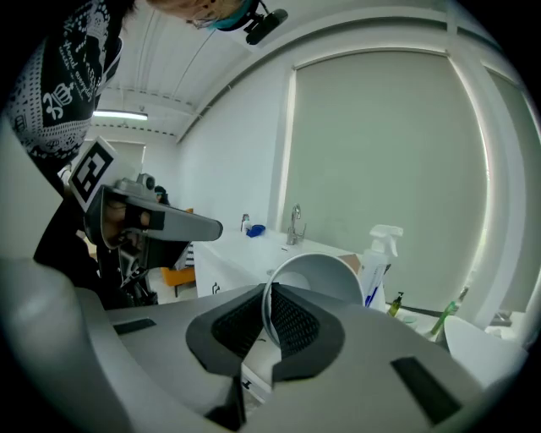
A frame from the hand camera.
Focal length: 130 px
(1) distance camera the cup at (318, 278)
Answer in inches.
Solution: 4.9 in
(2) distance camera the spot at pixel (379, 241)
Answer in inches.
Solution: 8.8 in
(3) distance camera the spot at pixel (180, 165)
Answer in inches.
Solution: 106.6 in
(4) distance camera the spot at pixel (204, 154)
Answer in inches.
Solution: 67.5 in
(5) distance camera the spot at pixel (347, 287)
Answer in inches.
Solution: 4.4 in
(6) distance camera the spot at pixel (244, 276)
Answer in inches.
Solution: 14.9 in
